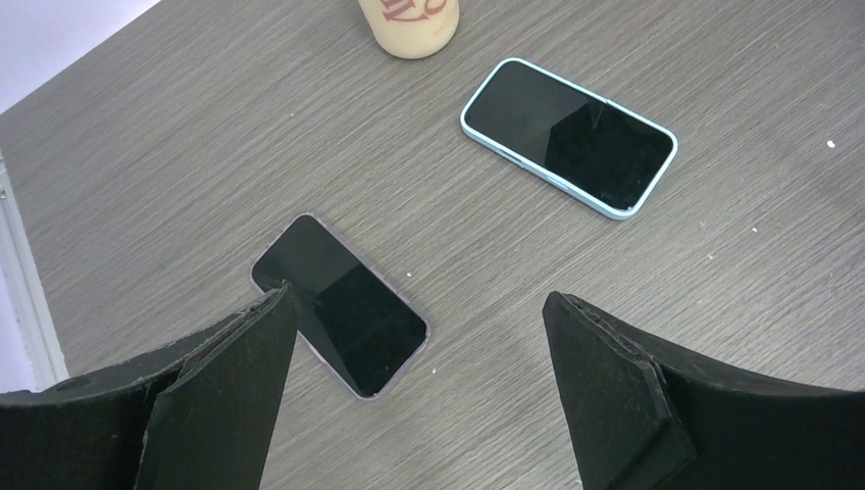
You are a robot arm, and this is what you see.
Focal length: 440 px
How far away along the pointing direction is the light blue case located at <614, 213> from the gripper fingertips, in centimeters?
Answer: 13.1 centimeters
How far away along the pointing direction is the phone located at <563, 132> from the gripper fingertips, in centimeters?
Answer: 19.5 centimeters
Is the phone located at <563, 132> to the gripper's left or to its right?
Answer: Right
How far do I shift left or right to line up with the light blue case located at <614, 213>, in centimeters?
Answer: Right: 13.0 centimeters
